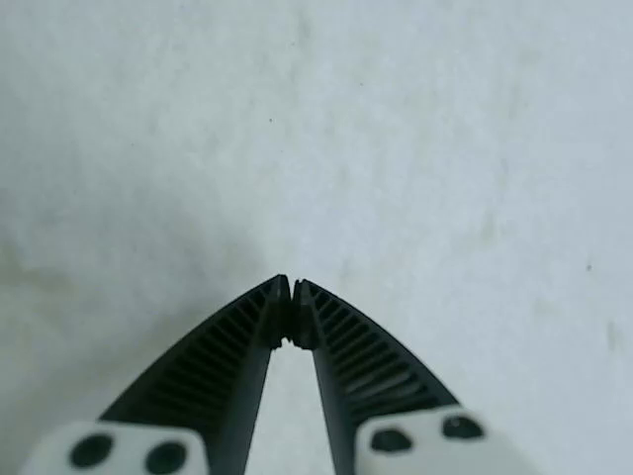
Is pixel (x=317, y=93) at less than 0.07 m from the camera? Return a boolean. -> false
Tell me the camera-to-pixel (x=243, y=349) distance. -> about 0.104 m
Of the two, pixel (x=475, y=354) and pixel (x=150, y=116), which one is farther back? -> pixel (x=475, y=354)
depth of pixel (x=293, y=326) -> about 0.130 m
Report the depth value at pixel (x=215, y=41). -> about 0.151 m
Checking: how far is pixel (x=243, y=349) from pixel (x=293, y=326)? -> about 0.028 m
